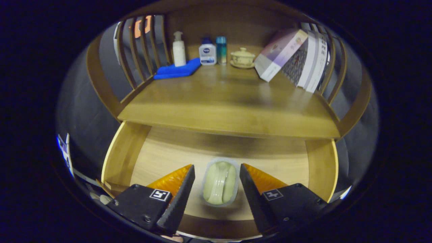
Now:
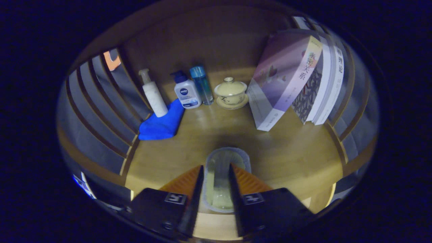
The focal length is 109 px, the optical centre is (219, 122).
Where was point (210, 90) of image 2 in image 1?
[226, 55]
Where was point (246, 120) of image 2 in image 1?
[250, 75]
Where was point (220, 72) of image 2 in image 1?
[237, 45]
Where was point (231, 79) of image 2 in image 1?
[244, 48]
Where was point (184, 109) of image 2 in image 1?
[200, 65]
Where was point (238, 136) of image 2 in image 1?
[243, 80]
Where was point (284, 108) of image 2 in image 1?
[280, 63]
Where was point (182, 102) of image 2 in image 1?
[201, 59]
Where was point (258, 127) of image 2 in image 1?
[260, 76]
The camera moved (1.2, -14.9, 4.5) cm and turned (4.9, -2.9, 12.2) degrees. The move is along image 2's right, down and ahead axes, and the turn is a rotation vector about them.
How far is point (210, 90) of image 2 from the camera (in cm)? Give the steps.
Match in image 1: (226, 55)
Lens distortion: too large to triangulate
Estimated depth ≈ 30.0 cm
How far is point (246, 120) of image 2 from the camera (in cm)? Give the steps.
Match in image 1: (250, 75)
Lens distortion: too large to triangulate
Estimated depth ≈ 24.6 cm
